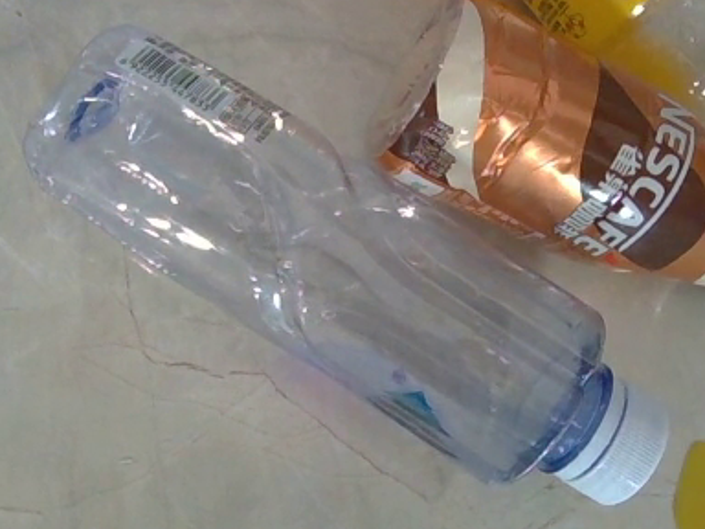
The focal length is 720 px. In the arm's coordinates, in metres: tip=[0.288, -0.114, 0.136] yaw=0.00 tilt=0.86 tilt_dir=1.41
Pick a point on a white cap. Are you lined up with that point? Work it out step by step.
White cap: pixel (619, 460)
Where the gripper would land if lowered vertically: (235, 496)
Error right in the picture: about 0.092 m
Error up in the picture: about 0.007 m
Picture right, in the arm's axes = (cos(yaw), sin(yaw)) = (cos(0.00), sin(0.00)) = (1.000, 0.000)
Picture up, in the arm's axes = (-sin(yaw), cos(yaw)) = (0.000, 1.000)
Move = error right * picture right + error up * picture up = 0.092 * (1.000, 0.000) + 0.007 * (0.000, 1.000) = (0.092, 0.007) m
Target = tip + move = (0.288, -0.114) + (0.092, 0.007) = (0.380, -0.107) m
Distance to move = sqrt(0.092^2 + 0.007^2) = 0.092 m
Lined up (within 0.02 m)? 0.092 >= 0.02, so no
